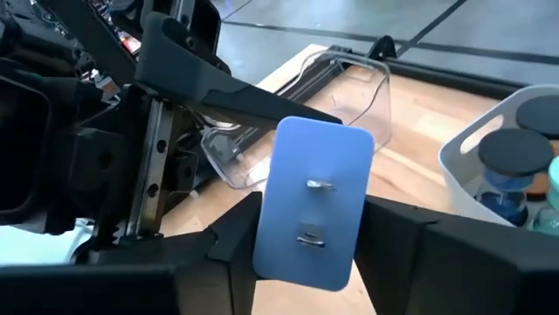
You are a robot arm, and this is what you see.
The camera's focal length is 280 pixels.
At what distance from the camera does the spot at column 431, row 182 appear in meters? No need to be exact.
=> Roughly 0.35 meters.
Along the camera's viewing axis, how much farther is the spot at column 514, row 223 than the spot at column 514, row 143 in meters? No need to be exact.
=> 0.04 meters, approximately.
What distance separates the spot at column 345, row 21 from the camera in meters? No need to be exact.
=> The camera is 2.71 meters from the spot at column 345, row 21.
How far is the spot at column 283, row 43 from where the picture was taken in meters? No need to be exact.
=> It's about 2.84 meters away.
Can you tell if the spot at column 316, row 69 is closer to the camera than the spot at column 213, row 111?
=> No.
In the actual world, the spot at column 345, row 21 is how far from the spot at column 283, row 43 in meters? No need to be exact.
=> It comes to 0.63 meters.
